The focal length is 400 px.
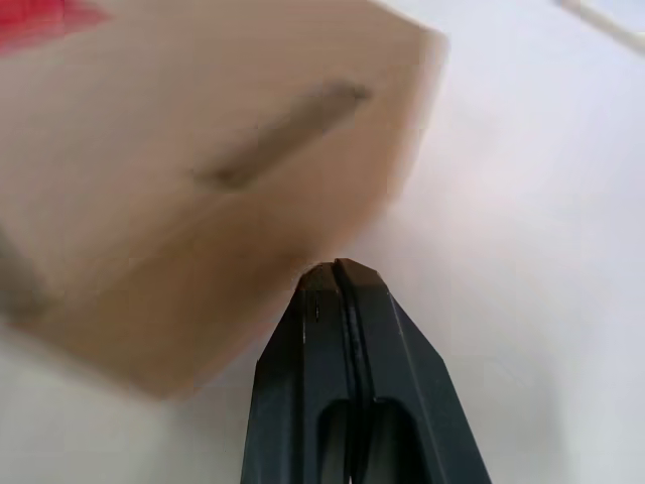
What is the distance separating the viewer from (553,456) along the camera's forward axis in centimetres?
10.1

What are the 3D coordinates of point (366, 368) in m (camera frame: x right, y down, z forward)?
(0.008, 0.019, 0.060)

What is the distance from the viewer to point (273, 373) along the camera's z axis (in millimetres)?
62

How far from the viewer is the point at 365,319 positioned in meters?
0.07

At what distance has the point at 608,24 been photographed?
21.6cm

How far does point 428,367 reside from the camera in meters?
0.06

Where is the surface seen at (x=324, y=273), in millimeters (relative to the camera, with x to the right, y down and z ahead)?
(2, 7, 83)

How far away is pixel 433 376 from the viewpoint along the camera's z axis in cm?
6.1

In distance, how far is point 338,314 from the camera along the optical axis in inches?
2.73

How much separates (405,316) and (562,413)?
7.2cm

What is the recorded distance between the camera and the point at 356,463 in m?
0.06

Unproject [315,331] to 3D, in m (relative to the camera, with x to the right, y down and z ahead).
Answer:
(0.000, 0.015, 0.065)

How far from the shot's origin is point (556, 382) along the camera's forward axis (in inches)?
4.40
